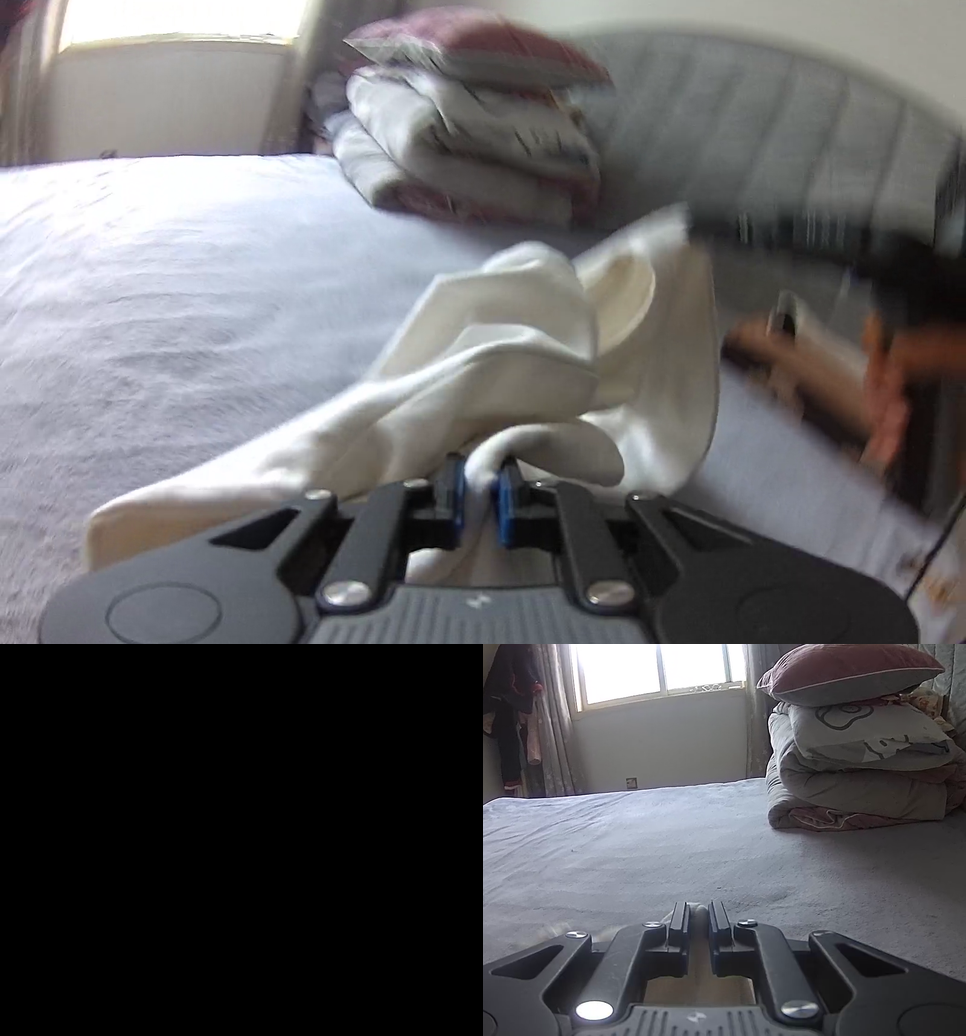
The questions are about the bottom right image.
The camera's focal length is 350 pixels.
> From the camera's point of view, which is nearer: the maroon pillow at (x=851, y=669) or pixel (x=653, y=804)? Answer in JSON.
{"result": "maroon pillow at (x=851, y=669)"}
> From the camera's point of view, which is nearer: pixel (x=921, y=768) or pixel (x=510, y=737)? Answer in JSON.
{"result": "pixel (x=921, y=768)"}
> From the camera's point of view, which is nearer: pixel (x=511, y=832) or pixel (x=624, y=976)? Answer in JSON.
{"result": "pixel (x=624, y=976)"}
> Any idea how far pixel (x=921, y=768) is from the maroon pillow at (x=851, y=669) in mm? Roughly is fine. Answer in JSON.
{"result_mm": 280}
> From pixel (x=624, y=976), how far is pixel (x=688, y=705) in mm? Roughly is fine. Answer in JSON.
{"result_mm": 2548}
